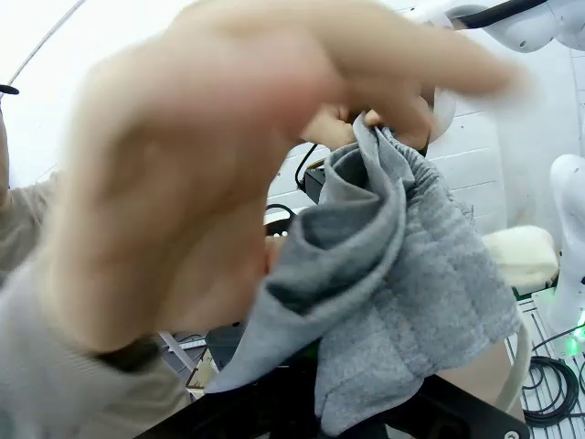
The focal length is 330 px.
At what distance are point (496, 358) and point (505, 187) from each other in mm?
1406

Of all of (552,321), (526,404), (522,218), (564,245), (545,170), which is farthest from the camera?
(522,218)

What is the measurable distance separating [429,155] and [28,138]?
304.1 cm

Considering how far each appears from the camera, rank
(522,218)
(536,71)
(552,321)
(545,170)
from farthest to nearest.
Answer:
(522,218)
(545,170)
(536,71)
(552,321)

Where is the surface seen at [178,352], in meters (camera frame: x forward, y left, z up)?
(1.835, 0.682, -0.786)

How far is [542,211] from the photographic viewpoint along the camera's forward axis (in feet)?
4.973

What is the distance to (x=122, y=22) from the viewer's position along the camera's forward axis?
1576mm

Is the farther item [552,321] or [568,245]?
[552,321]

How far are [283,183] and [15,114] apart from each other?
2446mm

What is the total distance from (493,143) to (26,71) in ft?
10.684

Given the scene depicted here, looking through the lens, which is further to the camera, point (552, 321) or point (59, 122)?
point (59, 122)

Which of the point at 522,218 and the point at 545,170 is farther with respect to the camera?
the point at 522,218

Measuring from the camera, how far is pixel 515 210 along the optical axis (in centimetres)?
157.2

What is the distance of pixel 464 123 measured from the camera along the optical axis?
148.8 centimetres

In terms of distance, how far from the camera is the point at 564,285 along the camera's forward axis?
0.546 m

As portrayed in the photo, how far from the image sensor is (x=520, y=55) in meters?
1.204

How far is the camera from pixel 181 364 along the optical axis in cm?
205.2

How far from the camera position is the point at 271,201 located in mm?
1934

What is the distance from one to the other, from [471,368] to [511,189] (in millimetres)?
1444

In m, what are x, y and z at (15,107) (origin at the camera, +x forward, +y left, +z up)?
(1.986, 2.361, 0.993)

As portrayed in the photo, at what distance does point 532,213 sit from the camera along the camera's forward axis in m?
1.542

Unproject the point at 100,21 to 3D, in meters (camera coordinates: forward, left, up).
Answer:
(1.579, 1.218, 1.290)

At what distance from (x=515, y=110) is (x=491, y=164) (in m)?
0.327
